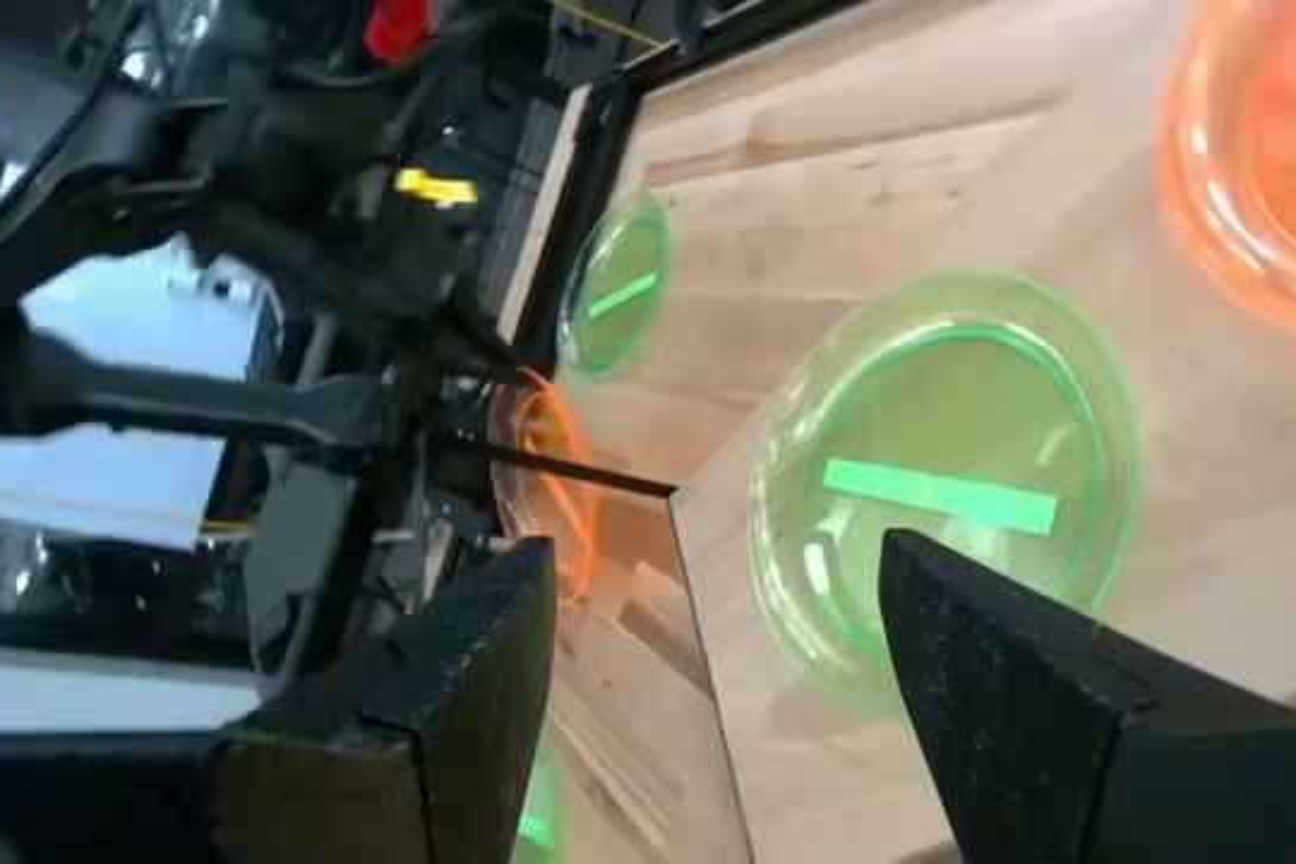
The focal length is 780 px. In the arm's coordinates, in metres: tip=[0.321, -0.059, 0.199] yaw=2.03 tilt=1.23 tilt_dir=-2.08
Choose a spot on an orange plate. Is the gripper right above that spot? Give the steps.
Orange plate: at (1280, 118)
Spot straight below the gripper: (1272, 698)
Offset right in the image ≈ 0.058 m
Offset up in the image ≈ 0.143 m
Image right, in the arm's axes = (cos(yaw), sin(yaw)) = (cos(2.03), sin(2.03)) = (-0.443, 0.896)
Image up, in the arm's axes = (-sin(yaw), cos(yaw)) = (-0.896, -0.443)
Move = offset right · image right + offset up · image up = 0.058 · (-0.443, 0.896) + 0.143 · (-0.896, -0.443) = (-0.154, -0.011) m
New position = tip + move = (0.321, -0.059) + (-0.154, -0.011) = (0.167, -0.070) m
Length of the move = √((-0.154)² + (-0.011)²) = 0.154 m
Lined up (within 0.02 m)? 0.154 ≥ 0.02, so no
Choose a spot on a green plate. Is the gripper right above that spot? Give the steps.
Green plate: at (954, 433)
Spot straight below the gripper: (1272, 698)
Offset right in the image ≈ -0.064 m
Offset up in the image ≈ 0.104 m
Image right, in the arm's axes = (cos(yaw), sin(yaw)) = (cos(2.03), sin(2.03)) = (-0.443, 0.896)
Image up, in the arm's axes = (-sin(yaw), cos(yaw)) = (-0.896, -0.443)
Move = offset right · image right + offset up · image up = -0.064 · (-0.443, 0.896) + 0.104 · (-0.896, -0.443) = (-0.065, -0.103) m
New position = tip + move = (0.321, -0.059) + (-0.065, -0.103) = (0.256, -0.162) m
Length of the move = √((-0.065)² + (-0.103)²) = 0.122 m
Lined up (within 0.02 m)? 0.122 ≥ 0.02, so no
